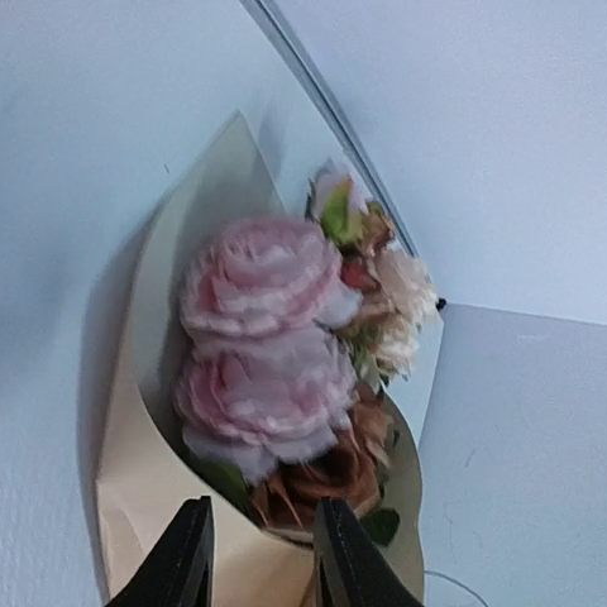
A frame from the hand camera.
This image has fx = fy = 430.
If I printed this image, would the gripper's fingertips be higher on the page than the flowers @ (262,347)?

No.

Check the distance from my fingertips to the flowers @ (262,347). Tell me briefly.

Distance from the fingertips to the flowers @ (262,347): 70 millimetres.

